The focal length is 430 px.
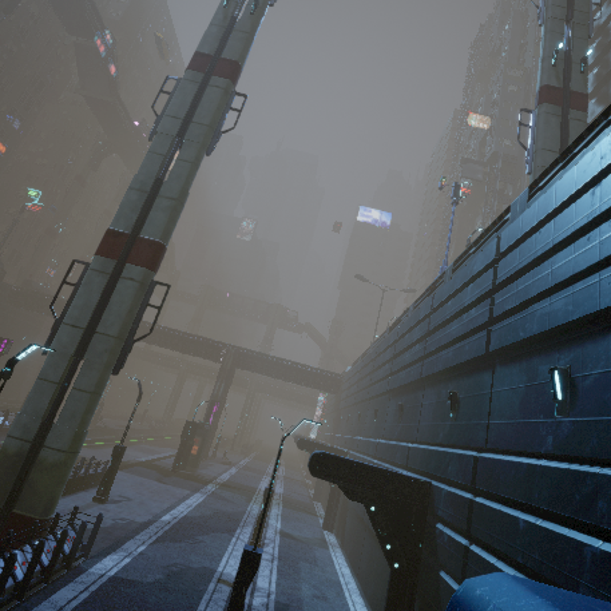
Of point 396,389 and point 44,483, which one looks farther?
point 396,389

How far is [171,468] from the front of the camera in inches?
1455

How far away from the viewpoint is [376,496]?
1306 centimetres

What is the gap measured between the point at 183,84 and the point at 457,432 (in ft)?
55.1

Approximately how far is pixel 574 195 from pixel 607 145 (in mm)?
1174

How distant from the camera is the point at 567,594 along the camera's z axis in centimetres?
199

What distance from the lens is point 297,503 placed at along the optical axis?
122ft

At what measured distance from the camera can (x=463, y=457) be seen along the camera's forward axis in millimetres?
11262

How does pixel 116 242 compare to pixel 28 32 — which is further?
pixel 28 32

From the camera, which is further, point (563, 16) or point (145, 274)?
point (563, 16)

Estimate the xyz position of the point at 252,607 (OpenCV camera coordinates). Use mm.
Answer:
(-1658, 9388, 14622)

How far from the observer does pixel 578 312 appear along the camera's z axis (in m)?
7.61

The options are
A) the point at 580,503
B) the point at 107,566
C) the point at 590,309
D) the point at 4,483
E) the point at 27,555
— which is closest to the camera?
the point at 580,503

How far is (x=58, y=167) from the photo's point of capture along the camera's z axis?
65052 mm

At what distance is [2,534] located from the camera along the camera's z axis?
42.6ft

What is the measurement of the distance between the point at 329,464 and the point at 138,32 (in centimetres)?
8686

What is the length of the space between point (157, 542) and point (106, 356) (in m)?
8.53

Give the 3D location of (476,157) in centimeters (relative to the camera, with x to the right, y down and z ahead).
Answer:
(2377, -2073, 5690)

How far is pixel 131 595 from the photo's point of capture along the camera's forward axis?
13107mm

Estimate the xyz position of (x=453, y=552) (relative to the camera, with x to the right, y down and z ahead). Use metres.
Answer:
(3.49, 5.72, 10.63)

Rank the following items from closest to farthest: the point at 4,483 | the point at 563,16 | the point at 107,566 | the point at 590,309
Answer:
the point at 590,309 → the point at 4,483 → the point at 107,566 → the point at 563,16

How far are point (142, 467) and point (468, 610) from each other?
3599 cm

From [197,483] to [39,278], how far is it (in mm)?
55624
